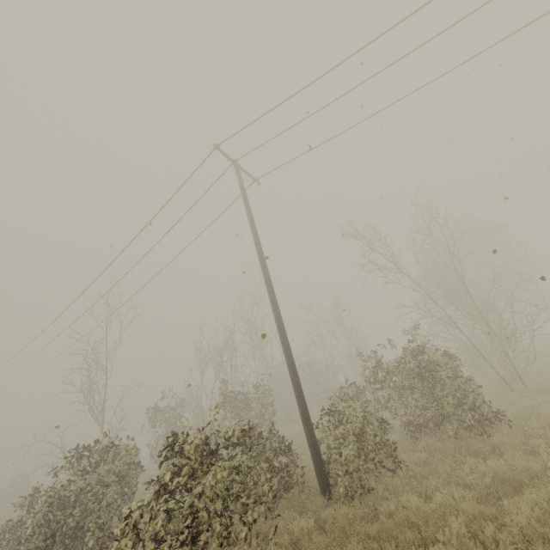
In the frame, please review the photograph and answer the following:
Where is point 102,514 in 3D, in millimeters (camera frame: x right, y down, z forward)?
(-4614, 6408, 7363)

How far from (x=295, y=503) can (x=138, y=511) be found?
13.4 ft

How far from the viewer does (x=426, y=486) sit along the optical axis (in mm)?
7000

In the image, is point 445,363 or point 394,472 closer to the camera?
point 394,472

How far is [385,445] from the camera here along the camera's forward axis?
7.86m

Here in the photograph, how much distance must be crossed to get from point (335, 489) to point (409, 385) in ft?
14.7

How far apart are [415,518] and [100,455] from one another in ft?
30.0

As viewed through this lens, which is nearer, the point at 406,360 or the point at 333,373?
the point at 406,360

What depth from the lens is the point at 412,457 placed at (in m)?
8.08

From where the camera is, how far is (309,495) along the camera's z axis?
26.7ft

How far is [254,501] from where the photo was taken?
4758 mm

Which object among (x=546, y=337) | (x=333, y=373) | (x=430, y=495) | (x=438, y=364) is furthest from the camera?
(x=546, y=337)

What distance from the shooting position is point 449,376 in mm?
9312

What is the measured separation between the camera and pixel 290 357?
8383mm

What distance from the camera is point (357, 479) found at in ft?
22.0

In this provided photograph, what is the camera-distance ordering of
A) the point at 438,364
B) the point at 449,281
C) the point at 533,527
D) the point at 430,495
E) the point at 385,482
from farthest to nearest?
1. the point at 449,281
2. the point at 438,364
3. the point at 385,482
4. the point at 430,495
5. the point at 533,527

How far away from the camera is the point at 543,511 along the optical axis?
4457 mm

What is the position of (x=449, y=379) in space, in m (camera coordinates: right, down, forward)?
(6.03, 3.60, 9.48)

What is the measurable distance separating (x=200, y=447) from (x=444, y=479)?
598 cm

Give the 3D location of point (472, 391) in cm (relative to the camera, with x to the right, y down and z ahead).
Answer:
(610, 360, 850)

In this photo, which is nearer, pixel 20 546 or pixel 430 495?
pixel 430 495

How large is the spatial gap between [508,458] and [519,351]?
42.8 ft

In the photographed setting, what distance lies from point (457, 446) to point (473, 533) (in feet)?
11.4
